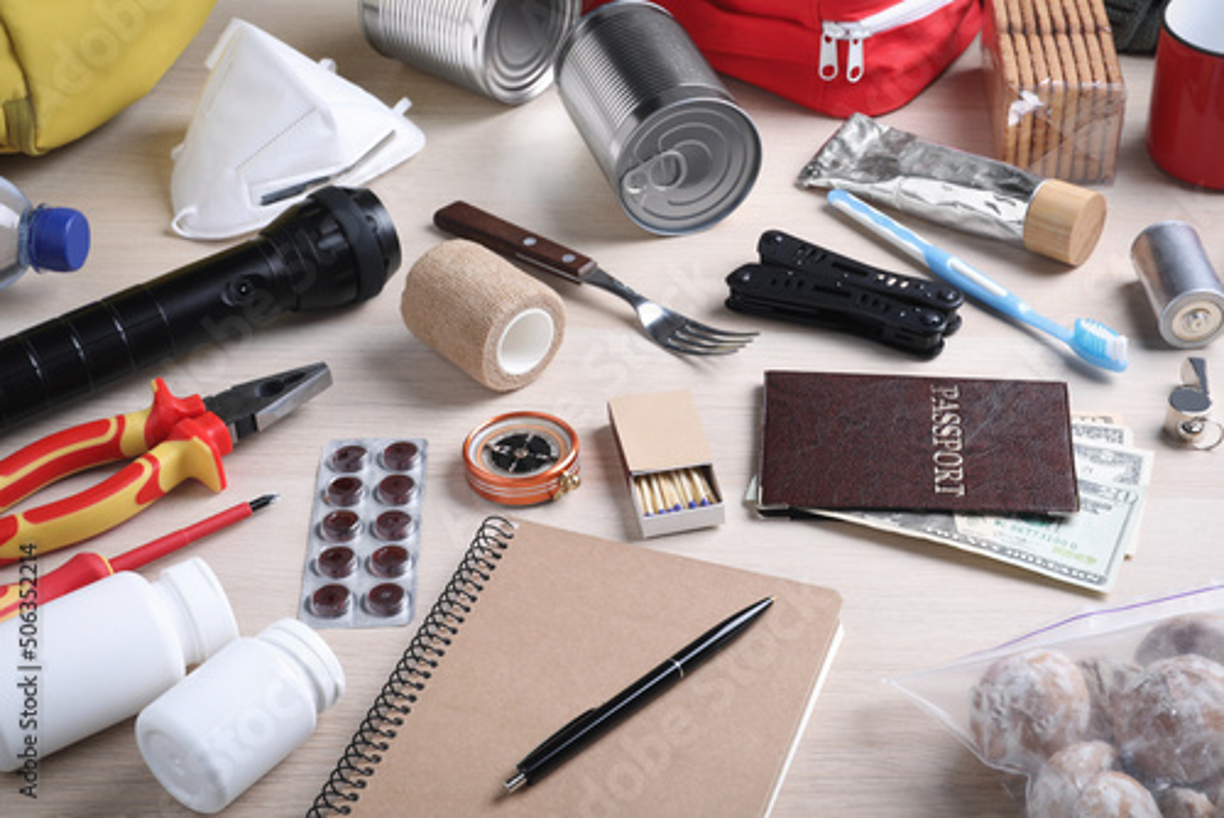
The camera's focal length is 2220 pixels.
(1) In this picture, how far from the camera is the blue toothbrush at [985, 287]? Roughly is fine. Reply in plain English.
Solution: It's about 1.08 m away.
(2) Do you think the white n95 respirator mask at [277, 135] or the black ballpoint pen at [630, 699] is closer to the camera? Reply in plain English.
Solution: The black ballpoint pen is closest.
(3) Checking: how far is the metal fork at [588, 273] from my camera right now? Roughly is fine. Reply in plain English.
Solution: Roughly 1.09 m from the viewpoint.
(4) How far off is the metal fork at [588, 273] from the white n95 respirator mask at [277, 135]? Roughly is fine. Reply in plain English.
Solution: Approximately 0.19 m.
